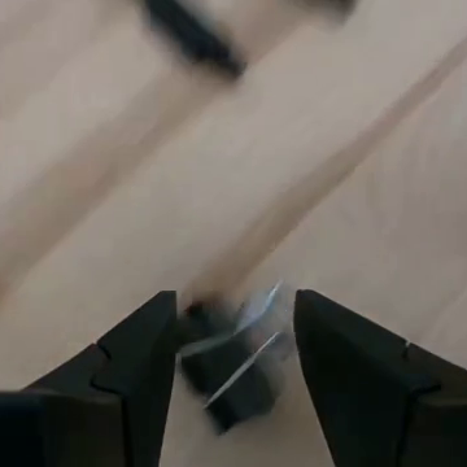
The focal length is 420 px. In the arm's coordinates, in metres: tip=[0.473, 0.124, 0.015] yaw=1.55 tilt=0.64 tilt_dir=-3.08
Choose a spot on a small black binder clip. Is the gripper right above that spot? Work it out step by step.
Small black binder clip: at (223, 370)
Spot straight below the gripper: (233, 310)
Gap right in the image ≈ -0.003 m
Gap up in the image ≈ -0.016 m
Image right, in the arm's axes = (cos(yaw), sin(yaw)) = (cos(1.55), sin(1.55)) = (0.021, 1.000)
Image up, in the arm's axes = (-sin(yaw), cos(yaw)) = (-1.000, 0.021)
Move = gap right × image right + gap up × image up = -0.003 × (0.021, 1.000) + (-0.016) × (-1.000, 0.021) = (0.016, -0.003) m
Goal = tip + move = (0.473, 0.124) + (0.016, -0.003) = (0.489, 0.121) m
Length of the move = √(0.016² + (-0.003)²) = 0.016 m
Lined up (within 0.02 m)? 0.016 < 0.02, so yes
